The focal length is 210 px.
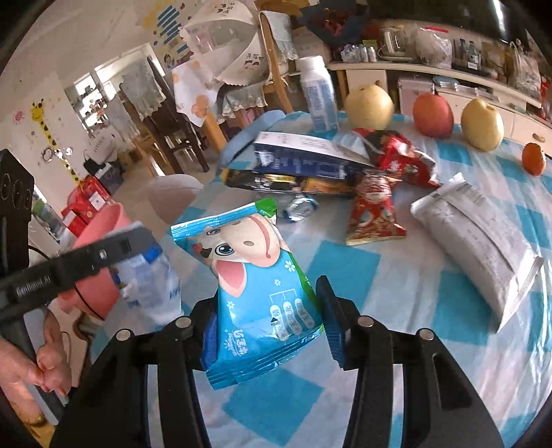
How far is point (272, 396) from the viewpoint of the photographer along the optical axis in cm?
11.5

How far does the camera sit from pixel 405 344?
64mm

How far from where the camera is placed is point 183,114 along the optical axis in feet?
3.708

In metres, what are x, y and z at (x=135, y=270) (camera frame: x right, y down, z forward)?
(-0.104, 0.031, 0.127)

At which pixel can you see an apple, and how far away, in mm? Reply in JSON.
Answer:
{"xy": [433, 115], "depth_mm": 218}

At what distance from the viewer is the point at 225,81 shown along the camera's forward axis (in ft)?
3.298

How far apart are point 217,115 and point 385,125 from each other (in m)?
1.360

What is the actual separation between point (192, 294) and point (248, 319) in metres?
0.130

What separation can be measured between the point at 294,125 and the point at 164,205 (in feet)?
1.058

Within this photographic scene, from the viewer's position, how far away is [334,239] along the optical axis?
0.621 ft

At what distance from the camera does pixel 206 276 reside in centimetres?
20.5

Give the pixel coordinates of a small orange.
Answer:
(533, 159)

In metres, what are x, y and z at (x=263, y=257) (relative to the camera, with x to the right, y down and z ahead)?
(-0.008, 0.015, 0.112)

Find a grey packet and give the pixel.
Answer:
[480, 234]

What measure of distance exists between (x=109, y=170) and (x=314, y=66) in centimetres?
317.5

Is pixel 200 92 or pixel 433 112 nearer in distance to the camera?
pixel 433 112

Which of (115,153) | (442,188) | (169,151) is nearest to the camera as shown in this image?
(442,188)

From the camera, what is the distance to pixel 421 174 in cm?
18.2

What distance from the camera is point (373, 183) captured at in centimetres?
17.5

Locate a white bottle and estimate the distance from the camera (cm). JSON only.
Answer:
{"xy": [317, 97], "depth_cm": 29.0}

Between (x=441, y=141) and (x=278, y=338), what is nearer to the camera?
(x=278, y=338)

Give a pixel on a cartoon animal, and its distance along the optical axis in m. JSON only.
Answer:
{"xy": [255, 283], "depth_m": 0.101}
